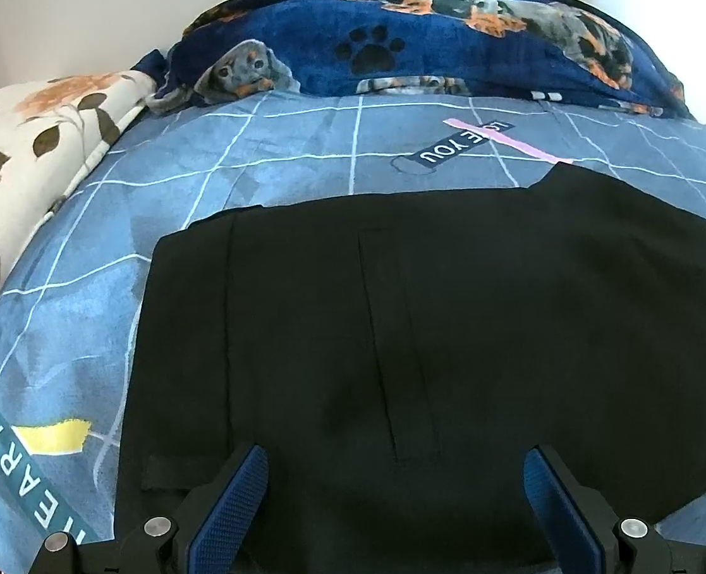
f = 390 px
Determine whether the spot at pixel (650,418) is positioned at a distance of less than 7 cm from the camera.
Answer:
no
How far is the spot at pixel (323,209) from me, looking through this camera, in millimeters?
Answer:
205 mm
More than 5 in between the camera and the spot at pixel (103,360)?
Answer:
yes
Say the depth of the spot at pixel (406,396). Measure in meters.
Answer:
0.140 m
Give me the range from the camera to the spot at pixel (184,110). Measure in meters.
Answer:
0.463 m
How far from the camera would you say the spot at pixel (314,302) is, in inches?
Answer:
6.6 in
